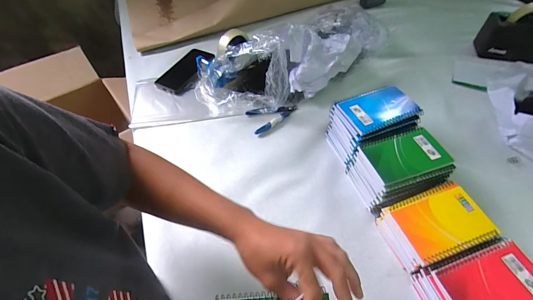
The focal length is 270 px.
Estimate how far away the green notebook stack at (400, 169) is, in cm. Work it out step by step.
Edges: (353, 185), (442, 146)
Physical size ≈ 17.0 cm
Apparent size = √((442 - 353)² + (185 - 146)²) = 97 px
Distance from the camera = focal length · physical size / apparent size = 270 · 17.0 / 97 = 47.3 cm
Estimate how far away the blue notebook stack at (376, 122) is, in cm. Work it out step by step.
Edges: (329, 145), (409, 97)
Physical size ≈ 18.1 cm
Apparent size = √((409 - 329)² + (145 - 97)²) = 93 px
Distance from the camera = focal length · physical size / apparent size = 270 · 18.1 / 93 = 52.5 cm
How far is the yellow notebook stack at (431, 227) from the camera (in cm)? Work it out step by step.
Edges: (388, 247), (480, 207)
Physical size ≈ 15.6 cm
Apparent size = √((480 - 388)² + (247 - 207)²) = 100 px
Distance from the camera = focal length · physical size / apparent size = 270 · 15.6 / 100 = 42.1 cm
